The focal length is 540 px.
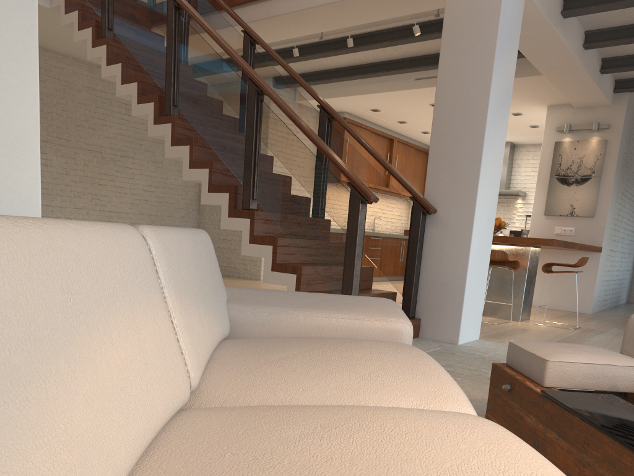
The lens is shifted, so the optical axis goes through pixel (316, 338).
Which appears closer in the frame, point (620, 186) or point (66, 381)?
point (66, 381)

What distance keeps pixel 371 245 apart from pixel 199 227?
17.9 ft

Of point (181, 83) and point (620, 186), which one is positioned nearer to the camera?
point (181, 83)

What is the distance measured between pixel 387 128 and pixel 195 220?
12.8ft

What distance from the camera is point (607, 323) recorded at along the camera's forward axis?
6515 millimetres

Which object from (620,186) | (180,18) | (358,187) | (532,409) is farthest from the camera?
(620,186)

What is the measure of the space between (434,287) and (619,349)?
179 cm

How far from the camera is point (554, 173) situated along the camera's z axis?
24.9 feet

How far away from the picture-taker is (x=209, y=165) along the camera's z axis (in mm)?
4397

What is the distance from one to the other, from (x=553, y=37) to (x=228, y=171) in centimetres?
329

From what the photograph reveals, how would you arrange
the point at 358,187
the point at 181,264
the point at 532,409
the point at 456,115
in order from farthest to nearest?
the point at 456,115
the point at 358,187
the point at 532,409
the point at 181,264

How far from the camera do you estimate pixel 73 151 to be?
745 cm

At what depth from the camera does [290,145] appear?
12.9 ft

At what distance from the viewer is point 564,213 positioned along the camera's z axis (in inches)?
298

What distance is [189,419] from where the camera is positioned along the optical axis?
3.37 ft

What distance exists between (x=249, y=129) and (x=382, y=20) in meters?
2.66

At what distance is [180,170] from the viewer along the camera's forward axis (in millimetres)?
8888

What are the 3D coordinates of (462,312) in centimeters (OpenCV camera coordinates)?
(115, -21, 426)

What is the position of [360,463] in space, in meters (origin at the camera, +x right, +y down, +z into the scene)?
(0.06, 0.18, 0.79)

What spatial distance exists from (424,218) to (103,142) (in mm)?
5541

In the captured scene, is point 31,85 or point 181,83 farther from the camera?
point 181,83

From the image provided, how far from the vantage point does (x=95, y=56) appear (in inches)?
205

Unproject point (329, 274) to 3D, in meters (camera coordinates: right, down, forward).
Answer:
(0.09, -0.45, 3.84)
